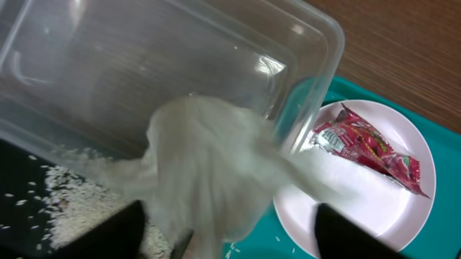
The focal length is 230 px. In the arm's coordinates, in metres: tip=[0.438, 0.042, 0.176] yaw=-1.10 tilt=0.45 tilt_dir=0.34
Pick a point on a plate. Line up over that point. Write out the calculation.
Plate: at (390, 211)
Where the gripper would land: (220, 157)
Error right in the image ≈ 0.200 m
Error up in the image ≈ -0.060 m
Image right, in the arm's axes = (cos(yaw), sin(yaw)) = (cos(-1.10), sin(-1.10)) = (0.454, -0.891)
Image up, in the arm's axes = (-sin(yaw), cos(yaw)) = (0.891, 0.454)
Move = error right × image right + error up × image up = 0.200 × (0.454, -0.891) + (-0.060) × (0.891, 0.454) = (0.037, -0.205) m
Goal = tip + move = (0.438, 0.042) + (0.037, -0.205) = (0.475, -0.163) m
Distance to move = √(0.037² + (-0.205)²) = 0.208 m
Lined up before the move (within 0.02 m)? 0.208 ≥ 0.02, so no
